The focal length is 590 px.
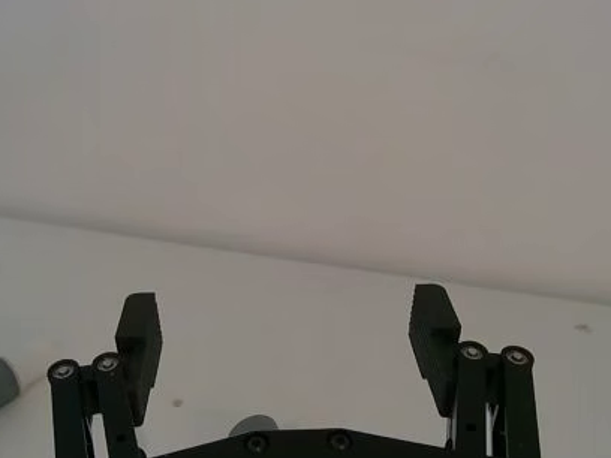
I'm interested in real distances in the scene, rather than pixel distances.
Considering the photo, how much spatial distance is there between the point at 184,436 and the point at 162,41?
25.4 centimetres

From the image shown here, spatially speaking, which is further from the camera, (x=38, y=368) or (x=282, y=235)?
(x=282, y=235)

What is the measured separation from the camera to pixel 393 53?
0.374 m

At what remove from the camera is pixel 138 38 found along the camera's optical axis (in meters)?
0.393

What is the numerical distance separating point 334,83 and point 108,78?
0.161m

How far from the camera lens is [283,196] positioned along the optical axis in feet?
1.448

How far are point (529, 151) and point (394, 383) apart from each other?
175mm

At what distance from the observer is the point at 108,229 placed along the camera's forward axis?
481 mm

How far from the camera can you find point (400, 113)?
15.51 inches

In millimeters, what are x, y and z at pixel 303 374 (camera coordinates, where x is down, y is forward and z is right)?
(87, 351, -2)

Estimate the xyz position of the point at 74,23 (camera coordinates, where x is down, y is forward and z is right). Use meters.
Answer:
(-0.142, 0.394, -0.159)

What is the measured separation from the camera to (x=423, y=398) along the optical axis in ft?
1.142

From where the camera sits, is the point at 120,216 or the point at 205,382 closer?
the point at 205,382

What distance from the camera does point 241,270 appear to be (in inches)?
17.22

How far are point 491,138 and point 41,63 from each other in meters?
0.319

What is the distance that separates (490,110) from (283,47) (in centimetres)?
13.8

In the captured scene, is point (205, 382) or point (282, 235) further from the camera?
point (282, 235)

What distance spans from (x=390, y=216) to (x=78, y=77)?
247 mm

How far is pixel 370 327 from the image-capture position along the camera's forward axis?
0.400 m

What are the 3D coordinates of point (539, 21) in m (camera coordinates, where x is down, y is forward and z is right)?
(-0.121, 0.352, 0.136)

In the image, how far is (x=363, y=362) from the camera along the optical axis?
367 millimetres
